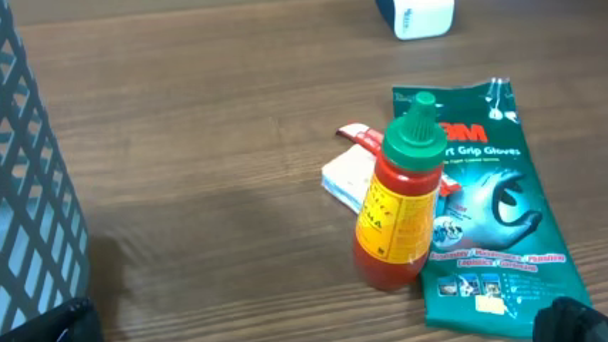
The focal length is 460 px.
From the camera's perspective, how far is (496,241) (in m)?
0.396

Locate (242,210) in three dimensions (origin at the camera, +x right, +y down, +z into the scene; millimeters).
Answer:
(-58, 37, 445)

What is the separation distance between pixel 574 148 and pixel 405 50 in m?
0.254

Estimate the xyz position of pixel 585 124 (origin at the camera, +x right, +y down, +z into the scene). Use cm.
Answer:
(33.1, -5.4, 52.2)

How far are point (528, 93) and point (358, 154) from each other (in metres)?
0.264

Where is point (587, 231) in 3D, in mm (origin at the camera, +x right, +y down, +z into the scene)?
(266, 57, 420)

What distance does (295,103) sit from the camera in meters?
0.555

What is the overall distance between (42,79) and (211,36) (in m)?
0.223

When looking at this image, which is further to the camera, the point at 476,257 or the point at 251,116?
the point at 251,116

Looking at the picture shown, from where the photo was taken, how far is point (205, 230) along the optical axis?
430mm

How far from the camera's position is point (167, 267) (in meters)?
0.405

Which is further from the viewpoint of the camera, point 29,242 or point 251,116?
point 251,116

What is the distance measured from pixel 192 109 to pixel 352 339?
328mm

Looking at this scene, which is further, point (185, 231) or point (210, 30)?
point (210, 30)

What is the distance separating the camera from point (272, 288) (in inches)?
15.29

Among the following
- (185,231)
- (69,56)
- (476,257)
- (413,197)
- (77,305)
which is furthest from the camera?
(69,56)

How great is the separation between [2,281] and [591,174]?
51.0 cm

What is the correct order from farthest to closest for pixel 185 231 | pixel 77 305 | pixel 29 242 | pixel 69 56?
1. pixel 69 56
2. pixel 185 231
3. pixel 29 242
4. pixel 77 305

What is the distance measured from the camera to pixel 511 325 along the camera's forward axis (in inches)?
13.64

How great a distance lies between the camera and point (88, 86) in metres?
0.584

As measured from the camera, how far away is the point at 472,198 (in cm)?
43.0

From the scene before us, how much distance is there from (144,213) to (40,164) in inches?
6.03

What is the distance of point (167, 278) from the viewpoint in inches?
15.63
